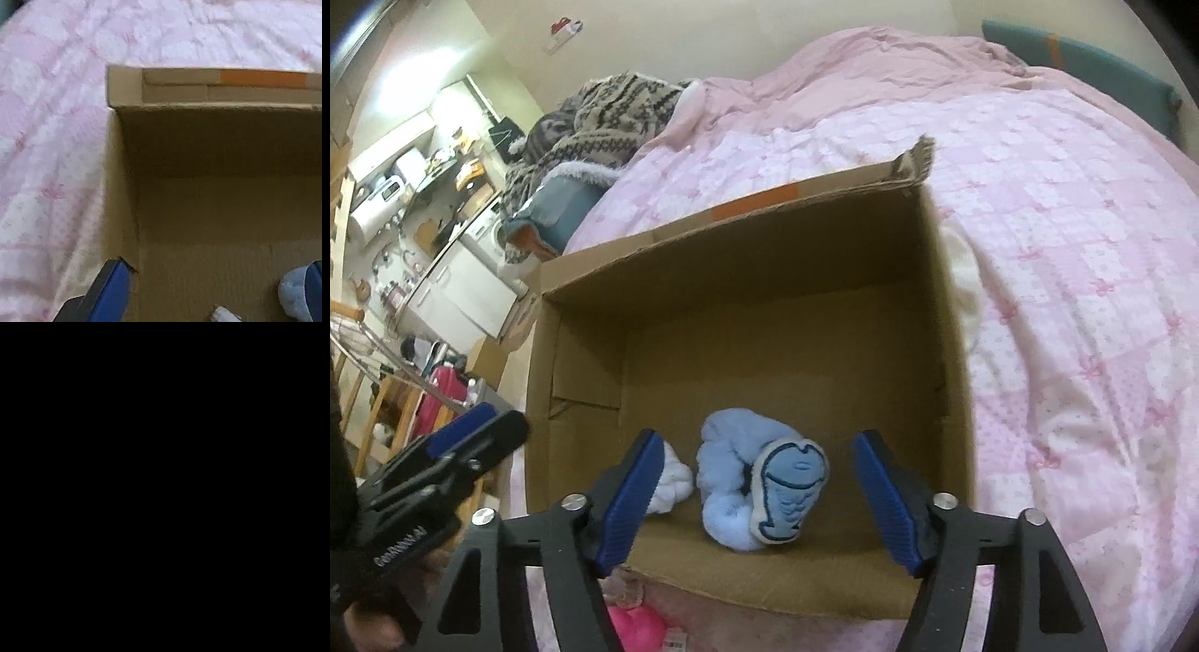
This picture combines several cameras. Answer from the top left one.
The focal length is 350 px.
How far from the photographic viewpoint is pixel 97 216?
1.044 ft

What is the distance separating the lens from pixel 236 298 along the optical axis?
246 mm

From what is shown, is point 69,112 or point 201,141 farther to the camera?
point 69,112

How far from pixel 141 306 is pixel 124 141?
126mm

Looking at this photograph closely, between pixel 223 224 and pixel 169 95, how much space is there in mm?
166

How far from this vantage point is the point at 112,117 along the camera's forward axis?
20.0cm

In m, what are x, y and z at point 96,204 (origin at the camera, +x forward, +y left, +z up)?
(0.329, 0.063, -0.041)

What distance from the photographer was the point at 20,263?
11.09 inches

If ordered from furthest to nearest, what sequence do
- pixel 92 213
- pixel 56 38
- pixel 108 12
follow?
pixel 108 12, pixel 56 38, pixel 92 213

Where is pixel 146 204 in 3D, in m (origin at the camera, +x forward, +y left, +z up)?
(0.285, 0.012, -0.036)

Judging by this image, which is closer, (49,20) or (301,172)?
(301,172)

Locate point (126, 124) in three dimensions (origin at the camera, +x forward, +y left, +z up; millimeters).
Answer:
(213, 22, 23)

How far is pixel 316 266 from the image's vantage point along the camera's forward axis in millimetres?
102

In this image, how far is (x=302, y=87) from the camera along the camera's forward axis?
366 mm

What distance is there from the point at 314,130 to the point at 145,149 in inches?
4.62

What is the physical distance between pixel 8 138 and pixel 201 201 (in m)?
0.223

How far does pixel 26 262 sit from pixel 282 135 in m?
0.239

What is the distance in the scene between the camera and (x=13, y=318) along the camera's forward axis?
0.822 feet

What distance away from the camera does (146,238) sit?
273mm

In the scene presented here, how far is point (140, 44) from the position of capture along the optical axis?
22.33 inches

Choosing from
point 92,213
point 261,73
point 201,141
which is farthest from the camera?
point 261,73

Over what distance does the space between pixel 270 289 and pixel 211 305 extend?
0.048 meters

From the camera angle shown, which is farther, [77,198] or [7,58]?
[7,58]
